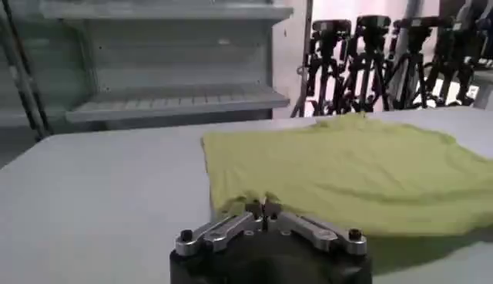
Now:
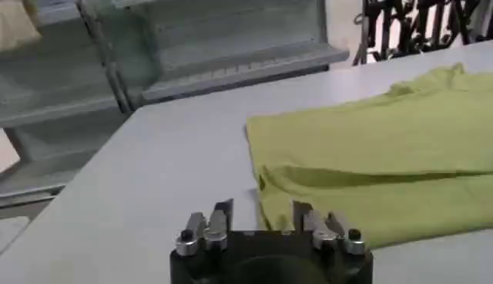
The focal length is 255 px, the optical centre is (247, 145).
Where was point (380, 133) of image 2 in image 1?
[305, 201]
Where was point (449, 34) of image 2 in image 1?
[373, 94]
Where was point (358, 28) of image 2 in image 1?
[299, 78]
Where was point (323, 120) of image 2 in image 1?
[251, 178]
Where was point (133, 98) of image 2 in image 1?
[52, 117]
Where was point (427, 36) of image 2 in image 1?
[357, 94]
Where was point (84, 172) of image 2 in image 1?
out of view
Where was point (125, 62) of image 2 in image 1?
[47, 77]
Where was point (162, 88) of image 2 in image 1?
[91, 111]
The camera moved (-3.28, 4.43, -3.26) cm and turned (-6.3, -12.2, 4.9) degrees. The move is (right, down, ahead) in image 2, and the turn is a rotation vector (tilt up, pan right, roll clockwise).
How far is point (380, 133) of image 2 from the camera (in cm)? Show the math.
Match in image 1: (305, 201)
Lens distortion: small
Corrected for the turn = (305, 201) rotated by (6.3, 12.2, -4.9) degrees = (368, 167)
Parallax in y = 167 − 133 = 34 px
Pixels from centre = 167 − 145 = 22 px
Depth = (focal length × move down − pixels from centre × move ahead) / parallax = (255 × 4.43 − 22 × (-3.26)) / 34 = (1129.65 − (-71.72)) / 34 = 1201.37 / 34 = 35.3 cm
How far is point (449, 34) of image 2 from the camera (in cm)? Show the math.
Match in image 1: (373, 94)
Lens distortion: small
Corrected for the turn = (373, 94) rotated by (6.3, 12.2, -4.9) degrees = (449, 39)
Parallax in y = 39 − 34 = 5 px, too small to triangulate
Estimated depth ≈ 132.8 cm
